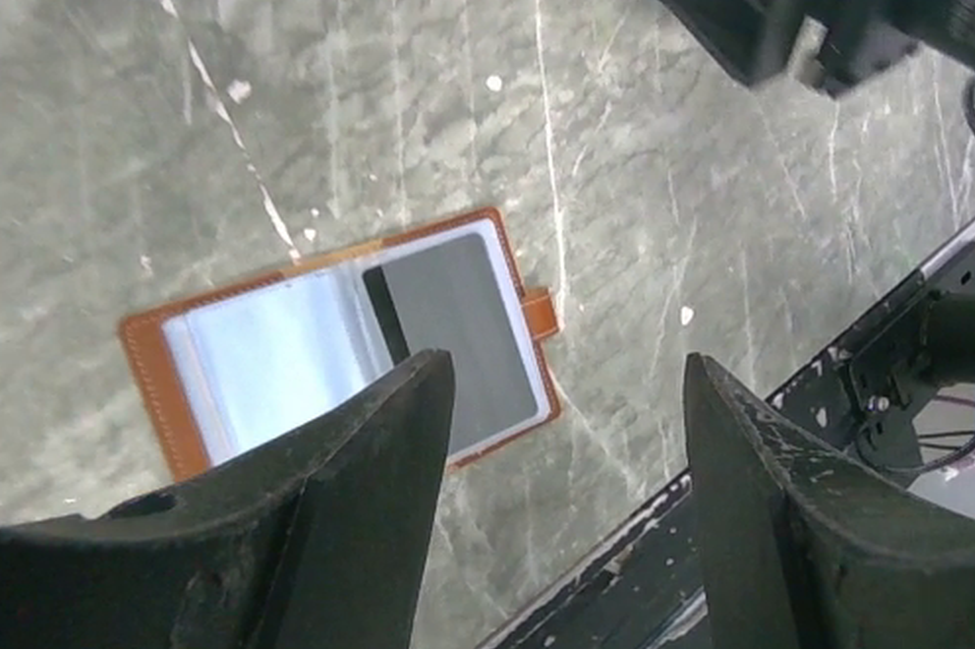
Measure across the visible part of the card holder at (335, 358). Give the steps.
True size ~ 16.6 cm
Edge pixels: (156, 428), (554, 314)
Size in the image = sqrt((554 - 156)**2 + (428 - 314)**2) = 414 px
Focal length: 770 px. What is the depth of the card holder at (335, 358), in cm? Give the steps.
Distance = focal length * true size / size in the image = 770 * 16.6 / 414 = 30.9 cm
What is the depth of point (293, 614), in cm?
8.3
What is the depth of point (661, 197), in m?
0.414
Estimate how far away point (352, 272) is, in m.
0.309
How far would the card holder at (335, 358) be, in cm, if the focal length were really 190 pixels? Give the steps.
Distance = focal length * true size / size in the image = 190 * 16.6 / 414 = 7.6 cm
